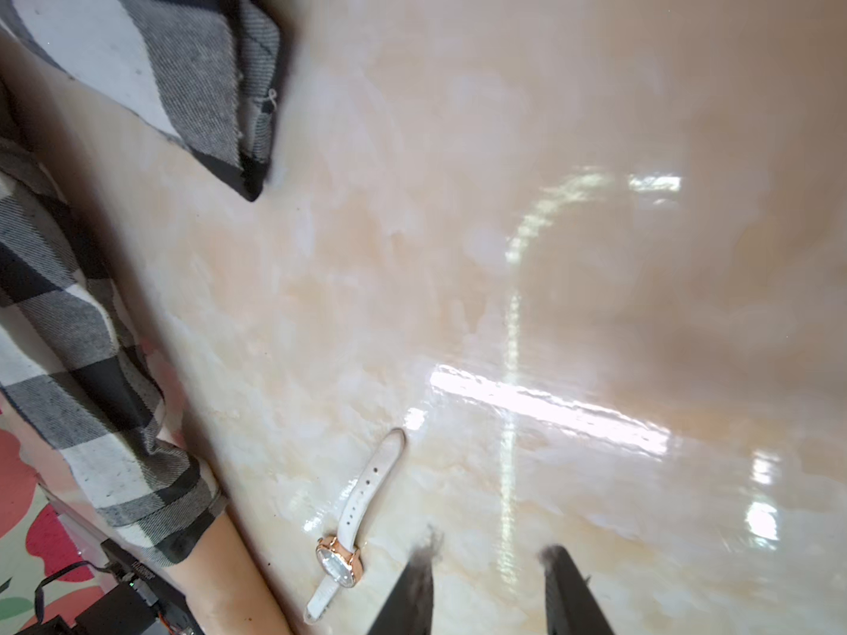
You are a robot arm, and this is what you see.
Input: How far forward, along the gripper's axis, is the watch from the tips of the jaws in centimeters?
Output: 9.3 centimeters
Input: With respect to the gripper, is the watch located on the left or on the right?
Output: left
